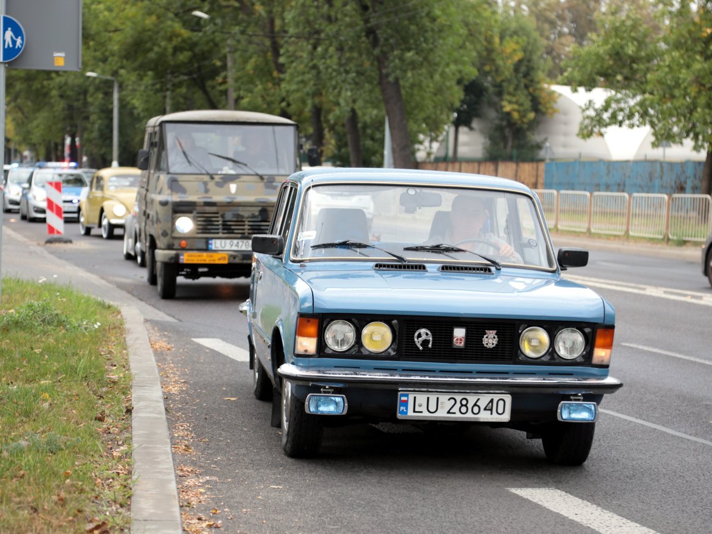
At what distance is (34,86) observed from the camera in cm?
7899

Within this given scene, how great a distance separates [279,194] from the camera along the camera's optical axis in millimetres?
9115

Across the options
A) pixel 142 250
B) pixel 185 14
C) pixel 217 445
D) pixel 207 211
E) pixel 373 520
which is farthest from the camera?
pixel 185 14

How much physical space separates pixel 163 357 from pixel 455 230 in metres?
4.16

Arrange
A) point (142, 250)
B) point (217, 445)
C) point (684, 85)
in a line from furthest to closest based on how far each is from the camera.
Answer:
point (684, 85) > point (142, 250) > point (217, 445)

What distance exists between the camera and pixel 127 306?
13976 mm

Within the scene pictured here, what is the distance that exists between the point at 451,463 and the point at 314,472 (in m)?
0.82

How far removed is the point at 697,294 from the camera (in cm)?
1864

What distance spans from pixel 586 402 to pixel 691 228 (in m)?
25.8

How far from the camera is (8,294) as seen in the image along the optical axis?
534 inches

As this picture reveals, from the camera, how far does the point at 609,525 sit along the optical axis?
5707mm

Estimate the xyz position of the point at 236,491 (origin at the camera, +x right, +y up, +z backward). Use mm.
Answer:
(-574, -1073, -6170)

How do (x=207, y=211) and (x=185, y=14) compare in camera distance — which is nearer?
(x=207, y=211)

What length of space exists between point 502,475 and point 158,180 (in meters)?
10.8

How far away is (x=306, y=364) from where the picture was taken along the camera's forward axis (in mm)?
6468

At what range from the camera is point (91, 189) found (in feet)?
105

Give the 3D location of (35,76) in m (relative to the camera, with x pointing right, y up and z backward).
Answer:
(-19.70, 11.72, -79.12)

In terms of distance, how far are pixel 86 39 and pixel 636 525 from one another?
216ft

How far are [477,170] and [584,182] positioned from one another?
26.1 ft

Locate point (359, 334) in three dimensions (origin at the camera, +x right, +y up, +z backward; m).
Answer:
(0.02, -0.34, -6.46)

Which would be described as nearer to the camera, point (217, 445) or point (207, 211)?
point (217, 445)

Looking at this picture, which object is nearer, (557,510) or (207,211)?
(557,510)

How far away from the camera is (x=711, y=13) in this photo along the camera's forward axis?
42041mm
